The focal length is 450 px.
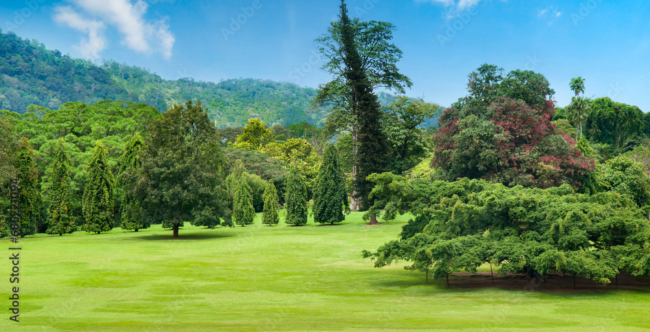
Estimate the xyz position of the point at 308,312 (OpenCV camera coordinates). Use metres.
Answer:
(-0.32, 2.87, 8.87)

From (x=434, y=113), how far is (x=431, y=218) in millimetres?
34145

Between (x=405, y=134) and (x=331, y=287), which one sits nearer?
(x=331, y=287)

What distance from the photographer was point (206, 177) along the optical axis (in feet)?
87.5

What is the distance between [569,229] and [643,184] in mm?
24645

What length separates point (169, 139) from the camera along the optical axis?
88.7 feet

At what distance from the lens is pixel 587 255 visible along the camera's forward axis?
10.4 metres

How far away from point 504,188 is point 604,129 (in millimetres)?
62558

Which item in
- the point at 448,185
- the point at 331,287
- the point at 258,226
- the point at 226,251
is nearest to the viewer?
the point at 331,287

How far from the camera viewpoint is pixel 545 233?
1136 cm

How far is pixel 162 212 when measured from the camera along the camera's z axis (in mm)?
26766

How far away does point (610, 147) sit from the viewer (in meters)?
63.4

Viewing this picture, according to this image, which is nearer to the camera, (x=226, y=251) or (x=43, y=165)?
(x=226, y=251)

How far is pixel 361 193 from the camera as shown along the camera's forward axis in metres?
38.8

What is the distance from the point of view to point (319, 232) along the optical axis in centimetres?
2839

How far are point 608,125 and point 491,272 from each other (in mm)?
63325

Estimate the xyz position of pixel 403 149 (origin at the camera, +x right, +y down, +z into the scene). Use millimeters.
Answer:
(7920, -1709, 45875)

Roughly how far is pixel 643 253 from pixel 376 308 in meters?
6.19

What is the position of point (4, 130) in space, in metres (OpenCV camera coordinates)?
(-17.73, -1.94, 25.08)

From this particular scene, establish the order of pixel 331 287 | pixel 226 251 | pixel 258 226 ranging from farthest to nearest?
pixel 258 226 > pixel 226 251 > pixel 331 287

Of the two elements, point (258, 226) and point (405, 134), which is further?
point (405, 134)

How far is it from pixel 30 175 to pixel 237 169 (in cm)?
2029

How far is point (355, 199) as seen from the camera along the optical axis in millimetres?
40938
